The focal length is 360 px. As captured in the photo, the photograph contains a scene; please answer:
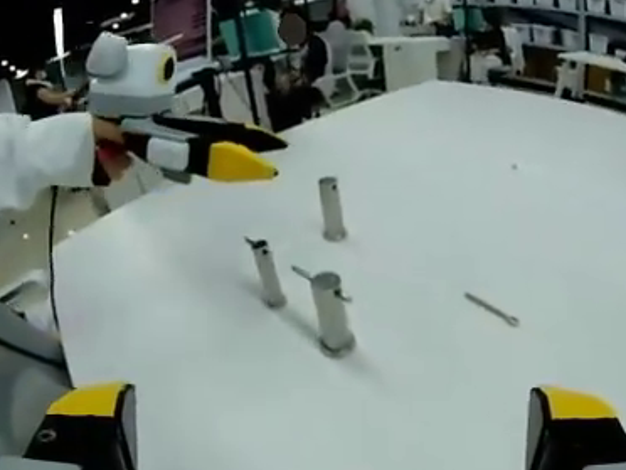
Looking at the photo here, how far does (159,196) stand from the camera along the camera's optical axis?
0.568m

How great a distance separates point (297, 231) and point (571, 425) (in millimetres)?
339

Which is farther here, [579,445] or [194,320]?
[194,320]

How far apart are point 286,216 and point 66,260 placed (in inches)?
13.26

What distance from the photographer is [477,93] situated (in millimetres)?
878

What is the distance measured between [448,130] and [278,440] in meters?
0.607

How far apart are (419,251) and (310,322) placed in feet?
0.429

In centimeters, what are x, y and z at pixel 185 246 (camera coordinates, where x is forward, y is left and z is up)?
(41.5, 15.3, -1.4)

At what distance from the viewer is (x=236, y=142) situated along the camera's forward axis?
0.313m

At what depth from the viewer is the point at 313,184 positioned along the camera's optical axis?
0.503 metres

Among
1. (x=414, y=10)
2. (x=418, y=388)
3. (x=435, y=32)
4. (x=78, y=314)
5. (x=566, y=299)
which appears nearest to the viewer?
(x=418, y=388)

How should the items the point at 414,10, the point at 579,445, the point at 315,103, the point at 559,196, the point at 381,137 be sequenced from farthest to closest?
the point at 414,10 → the point at 315,103 → the point at 381,137 → the point at 559,196 → the point at 579,445

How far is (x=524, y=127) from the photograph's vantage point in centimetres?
60.6

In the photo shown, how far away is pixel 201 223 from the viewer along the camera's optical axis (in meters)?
0.459

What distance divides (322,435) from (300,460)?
2.2cm

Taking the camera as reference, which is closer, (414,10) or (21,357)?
(21,357)

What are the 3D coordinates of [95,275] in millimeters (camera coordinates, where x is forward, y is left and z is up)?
(391, 275, -51)

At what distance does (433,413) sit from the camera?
196mm

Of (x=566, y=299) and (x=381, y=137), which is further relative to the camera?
(x=381, y=137)

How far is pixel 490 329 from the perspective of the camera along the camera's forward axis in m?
0.242

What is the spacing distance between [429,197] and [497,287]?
171 mm

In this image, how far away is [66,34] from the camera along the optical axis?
11.588ft

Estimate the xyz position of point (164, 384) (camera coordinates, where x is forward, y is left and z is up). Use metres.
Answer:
(0.245, 0.116, -0.116)
